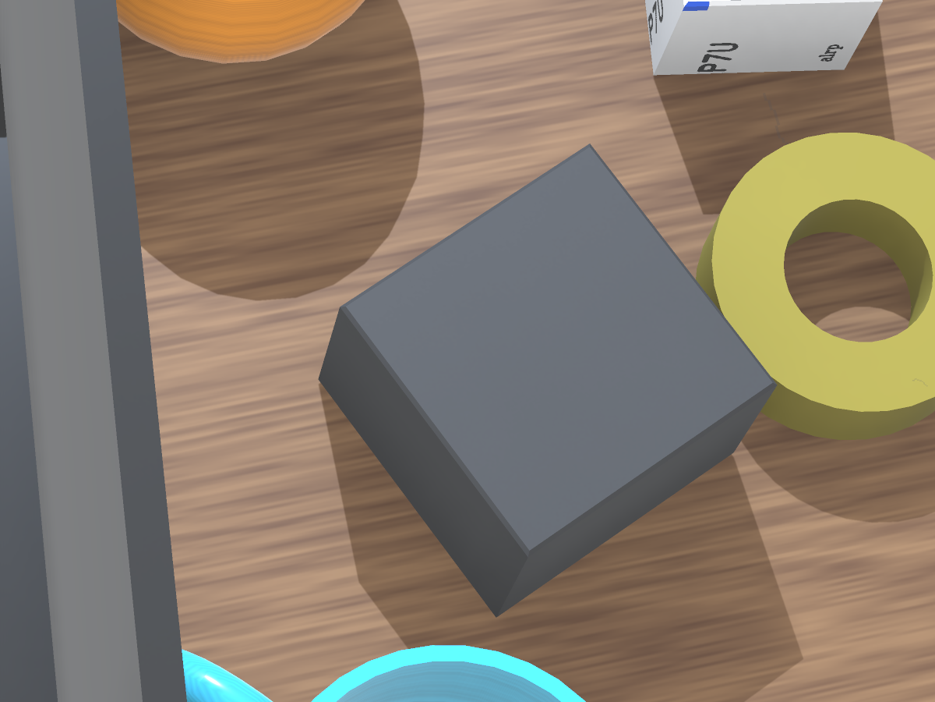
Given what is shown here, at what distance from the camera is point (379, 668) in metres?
0.692

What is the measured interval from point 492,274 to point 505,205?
15 millimetres

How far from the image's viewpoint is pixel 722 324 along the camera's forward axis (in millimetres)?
767

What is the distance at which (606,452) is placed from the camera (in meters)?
0.754

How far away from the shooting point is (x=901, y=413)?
799mm

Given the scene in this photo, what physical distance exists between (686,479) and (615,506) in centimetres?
3.6

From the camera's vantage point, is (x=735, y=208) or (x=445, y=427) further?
(x=735, y=208)

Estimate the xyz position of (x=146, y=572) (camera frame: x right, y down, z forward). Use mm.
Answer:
(-46, 32, 553)

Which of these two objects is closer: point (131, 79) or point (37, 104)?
point (37, 104)

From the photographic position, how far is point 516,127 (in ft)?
2.707

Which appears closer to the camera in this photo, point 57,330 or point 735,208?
point 57,330

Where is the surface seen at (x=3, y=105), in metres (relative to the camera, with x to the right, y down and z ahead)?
(-0.098, -0.052, 0.808)

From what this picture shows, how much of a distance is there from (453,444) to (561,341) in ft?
0.102

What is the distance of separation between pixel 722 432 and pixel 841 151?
0.077 metres

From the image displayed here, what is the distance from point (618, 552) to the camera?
79.6cm

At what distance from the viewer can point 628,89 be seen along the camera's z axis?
0.832m

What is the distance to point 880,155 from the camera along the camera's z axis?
2.668 feet

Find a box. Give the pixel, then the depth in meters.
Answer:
(542,378), 0.758 meters
